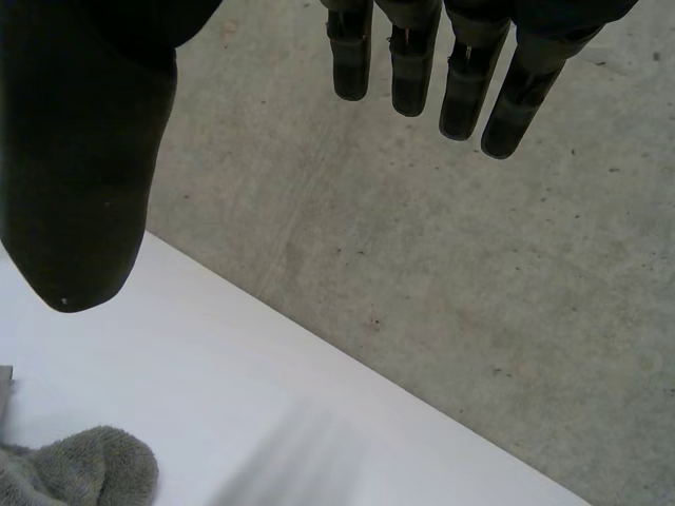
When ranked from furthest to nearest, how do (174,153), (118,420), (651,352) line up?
1. (174,153)
2. (651,352)
3. (118,420)

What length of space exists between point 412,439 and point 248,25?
709 millimetres

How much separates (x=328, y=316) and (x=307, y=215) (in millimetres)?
179

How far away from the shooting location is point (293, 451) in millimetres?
438

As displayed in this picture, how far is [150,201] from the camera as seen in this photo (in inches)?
31.92

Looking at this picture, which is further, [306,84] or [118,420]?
[306,84]

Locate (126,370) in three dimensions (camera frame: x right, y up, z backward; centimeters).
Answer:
(-22.2, -13.0, -44.2)

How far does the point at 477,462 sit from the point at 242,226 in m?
0.53

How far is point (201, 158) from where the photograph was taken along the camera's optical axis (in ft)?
2.51

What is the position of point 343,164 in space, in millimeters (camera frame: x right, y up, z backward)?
(16, 140, -688)

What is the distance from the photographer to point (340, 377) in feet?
2.08

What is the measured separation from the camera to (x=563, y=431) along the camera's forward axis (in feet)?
2.06

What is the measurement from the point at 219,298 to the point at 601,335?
58.8cm

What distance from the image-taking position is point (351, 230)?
2.281 feet

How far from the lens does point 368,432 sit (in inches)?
20.89

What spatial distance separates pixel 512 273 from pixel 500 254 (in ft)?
0.11

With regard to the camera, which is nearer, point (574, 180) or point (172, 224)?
point (574, 180)

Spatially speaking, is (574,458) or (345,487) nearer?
(345,487)

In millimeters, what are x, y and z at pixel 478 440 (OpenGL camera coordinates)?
(225, -298, -644)

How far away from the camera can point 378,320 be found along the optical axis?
2.289 feet

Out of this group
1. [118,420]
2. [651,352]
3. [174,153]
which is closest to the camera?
[118,420]

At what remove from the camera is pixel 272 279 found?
74.8 cm

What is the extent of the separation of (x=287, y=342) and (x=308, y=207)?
0.748ft
